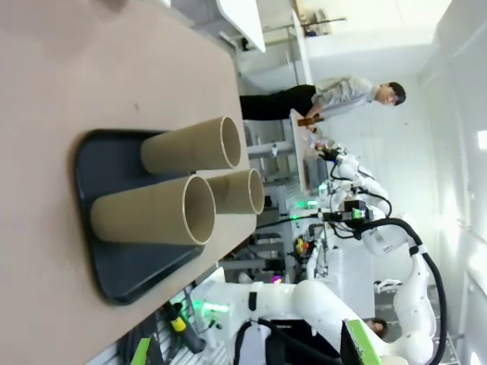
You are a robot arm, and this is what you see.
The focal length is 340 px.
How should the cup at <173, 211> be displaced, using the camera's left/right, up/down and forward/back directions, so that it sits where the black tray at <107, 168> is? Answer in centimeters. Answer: left by 12.2 centimetres, then up by 6.5 centimetres, then forward by 10.7 centimetres
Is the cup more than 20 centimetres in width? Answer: nope
